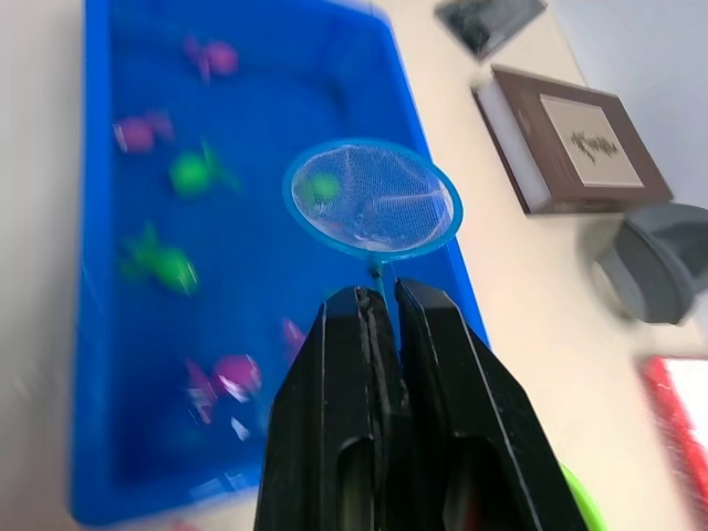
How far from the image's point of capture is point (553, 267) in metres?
0.434

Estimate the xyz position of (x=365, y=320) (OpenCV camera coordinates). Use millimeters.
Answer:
(2, 10, 76)

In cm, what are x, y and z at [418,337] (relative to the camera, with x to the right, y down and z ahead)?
(1.1, 1.2, 7.1)

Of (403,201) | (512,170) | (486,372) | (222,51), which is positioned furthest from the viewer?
(512,170)

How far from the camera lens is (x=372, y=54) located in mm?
310

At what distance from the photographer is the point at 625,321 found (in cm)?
45.2

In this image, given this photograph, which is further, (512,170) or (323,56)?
(512,170)

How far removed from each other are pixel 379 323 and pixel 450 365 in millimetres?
15

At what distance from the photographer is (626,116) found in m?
0.553

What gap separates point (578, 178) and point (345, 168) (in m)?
0.344

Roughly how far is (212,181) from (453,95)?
30.8cm

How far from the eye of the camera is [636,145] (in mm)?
535

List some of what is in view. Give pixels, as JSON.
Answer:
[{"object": "net", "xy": [372, 201]}]

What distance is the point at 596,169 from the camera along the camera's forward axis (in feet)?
1.522

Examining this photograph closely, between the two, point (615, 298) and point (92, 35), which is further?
point (615, 298)

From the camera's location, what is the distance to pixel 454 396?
6.1cm

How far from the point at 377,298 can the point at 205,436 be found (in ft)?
0.554

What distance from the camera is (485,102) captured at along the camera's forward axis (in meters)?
0.467
